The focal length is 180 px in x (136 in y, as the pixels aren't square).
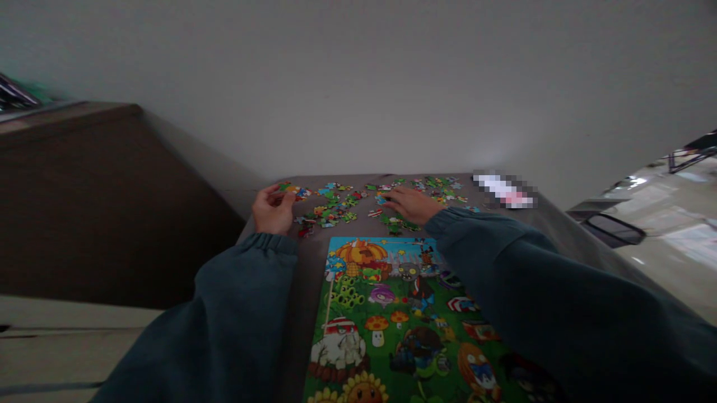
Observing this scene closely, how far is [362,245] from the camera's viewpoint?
1.083ft

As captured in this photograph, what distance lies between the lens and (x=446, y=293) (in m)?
0.270

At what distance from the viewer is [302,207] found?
402 millimetres

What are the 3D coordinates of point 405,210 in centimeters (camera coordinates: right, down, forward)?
(7.4, 1.9, 31.5)

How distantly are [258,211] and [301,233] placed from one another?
95mm

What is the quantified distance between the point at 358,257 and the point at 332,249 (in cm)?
5.1

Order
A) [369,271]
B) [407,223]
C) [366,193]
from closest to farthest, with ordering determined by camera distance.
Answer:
[369,271] < [407,223] < [366,193]

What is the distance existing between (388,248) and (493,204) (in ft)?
1.045

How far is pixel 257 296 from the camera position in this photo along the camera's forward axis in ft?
0.648

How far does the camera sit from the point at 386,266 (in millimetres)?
299

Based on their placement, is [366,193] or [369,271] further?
[366,193]

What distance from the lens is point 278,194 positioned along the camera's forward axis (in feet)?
1.128

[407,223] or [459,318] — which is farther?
[407,223]

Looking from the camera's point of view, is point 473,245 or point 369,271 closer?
point 473,245

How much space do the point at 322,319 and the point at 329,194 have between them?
1.012 feet

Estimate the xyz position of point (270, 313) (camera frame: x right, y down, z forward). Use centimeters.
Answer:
(-10.1, 16.1, 19.5)

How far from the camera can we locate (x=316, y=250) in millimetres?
318

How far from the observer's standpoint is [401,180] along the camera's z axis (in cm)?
49.8

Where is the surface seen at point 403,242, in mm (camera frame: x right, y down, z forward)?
(75, 102, 341)

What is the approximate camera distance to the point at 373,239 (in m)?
0.343

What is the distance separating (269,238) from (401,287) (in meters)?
0.219

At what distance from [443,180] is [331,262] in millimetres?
407

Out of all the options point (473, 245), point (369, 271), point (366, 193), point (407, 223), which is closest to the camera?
point (473, 245)
